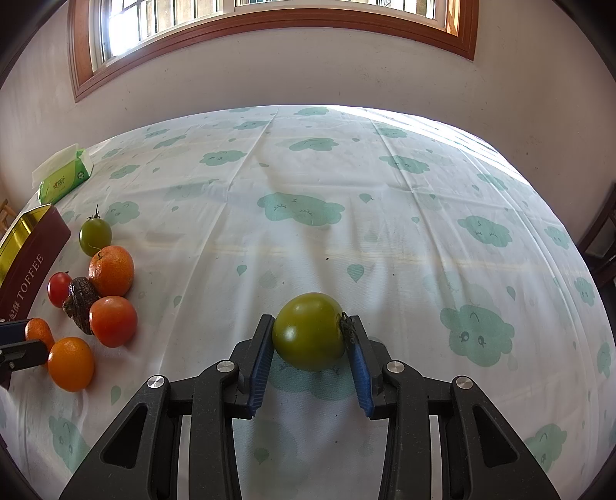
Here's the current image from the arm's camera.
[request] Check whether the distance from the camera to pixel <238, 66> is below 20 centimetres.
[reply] No
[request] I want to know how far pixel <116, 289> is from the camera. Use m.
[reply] 0.123 metres
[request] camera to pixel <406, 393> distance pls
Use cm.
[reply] 6.3 centimetres
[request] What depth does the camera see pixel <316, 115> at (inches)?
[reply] 15.0 inches
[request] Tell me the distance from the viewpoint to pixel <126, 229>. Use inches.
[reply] 7.2 inches
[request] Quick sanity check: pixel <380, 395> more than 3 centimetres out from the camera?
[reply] Yes
